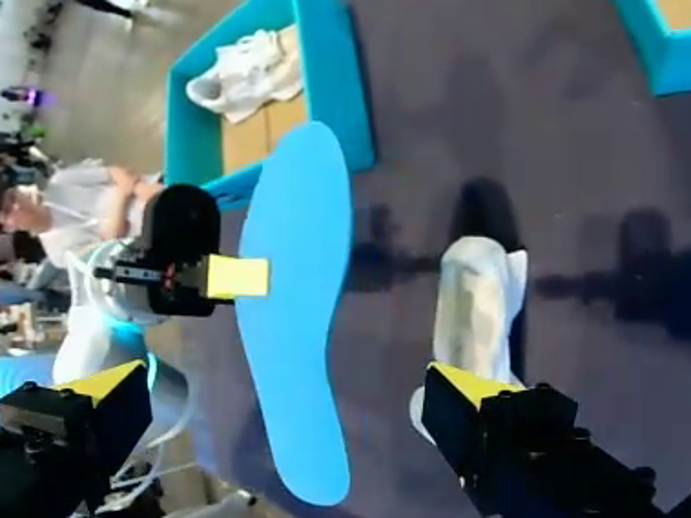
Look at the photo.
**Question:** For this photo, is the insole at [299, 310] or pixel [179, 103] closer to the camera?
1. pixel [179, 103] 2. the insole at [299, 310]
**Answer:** 2.

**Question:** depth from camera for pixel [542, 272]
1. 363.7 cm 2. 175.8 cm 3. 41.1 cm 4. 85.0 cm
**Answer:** 3.

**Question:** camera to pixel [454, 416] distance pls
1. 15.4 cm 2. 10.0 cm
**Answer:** 2.

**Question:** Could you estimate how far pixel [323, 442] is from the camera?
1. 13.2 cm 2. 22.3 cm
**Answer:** 2.

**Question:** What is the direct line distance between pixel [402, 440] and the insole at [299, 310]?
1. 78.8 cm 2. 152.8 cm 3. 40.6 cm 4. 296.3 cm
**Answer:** 3.

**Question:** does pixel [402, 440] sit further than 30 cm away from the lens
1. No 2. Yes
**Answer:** 2.

